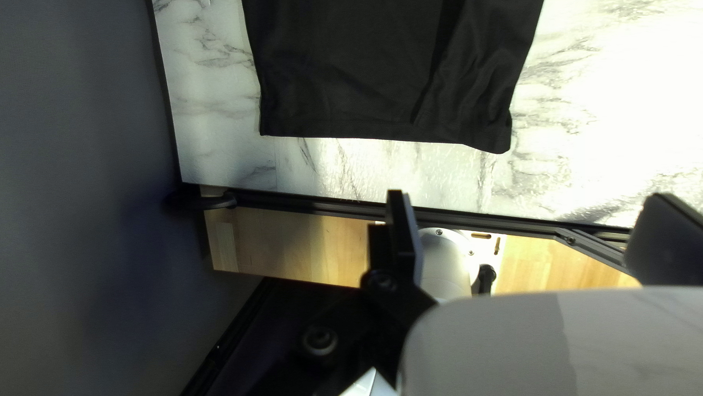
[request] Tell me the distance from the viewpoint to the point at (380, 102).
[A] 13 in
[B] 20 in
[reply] B
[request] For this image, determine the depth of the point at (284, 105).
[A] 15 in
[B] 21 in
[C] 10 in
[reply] B
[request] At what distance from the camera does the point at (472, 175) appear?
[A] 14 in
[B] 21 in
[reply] B
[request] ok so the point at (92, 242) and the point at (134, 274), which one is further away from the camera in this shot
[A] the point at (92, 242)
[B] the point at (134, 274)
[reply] B
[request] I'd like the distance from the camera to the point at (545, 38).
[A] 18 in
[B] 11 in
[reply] A
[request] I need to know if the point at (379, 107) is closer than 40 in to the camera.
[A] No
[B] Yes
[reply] B
